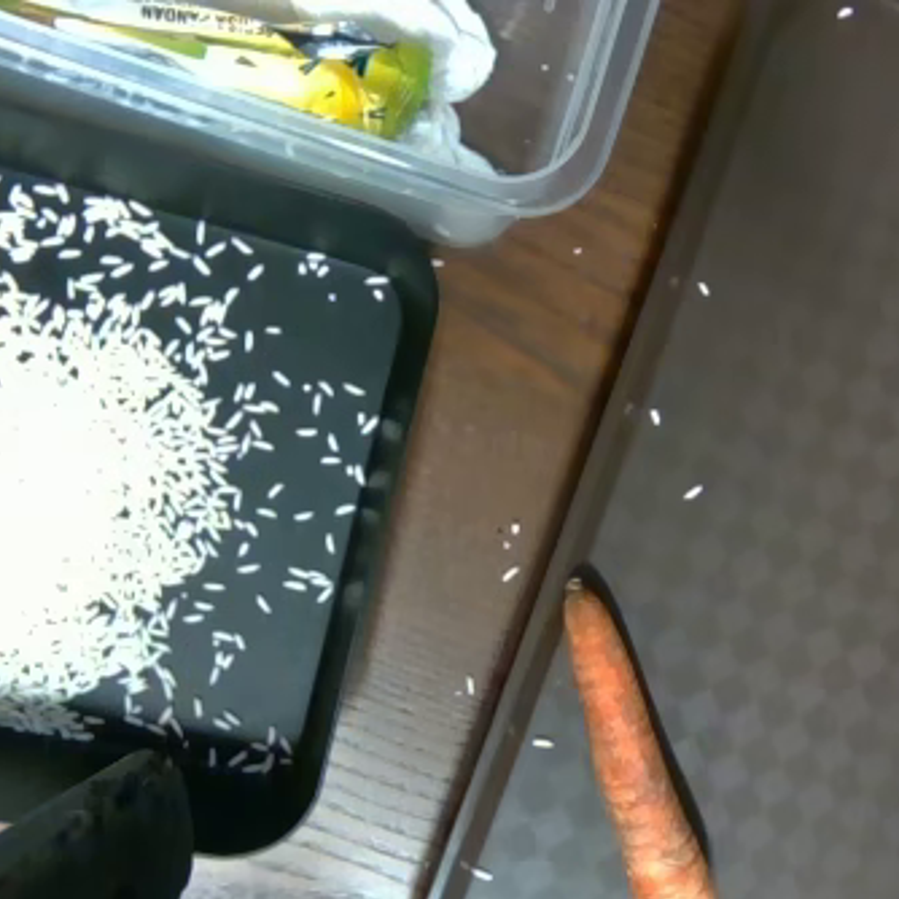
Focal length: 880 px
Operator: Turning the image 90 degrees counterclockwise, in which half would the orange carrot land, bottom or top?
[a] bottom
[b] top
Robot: [b]
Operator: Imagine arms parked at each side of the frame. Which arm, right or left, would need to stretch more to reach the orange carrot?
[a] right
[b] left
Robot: [b]
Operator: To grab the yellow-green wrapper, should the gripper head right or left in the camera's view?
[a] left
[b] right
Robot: [a]
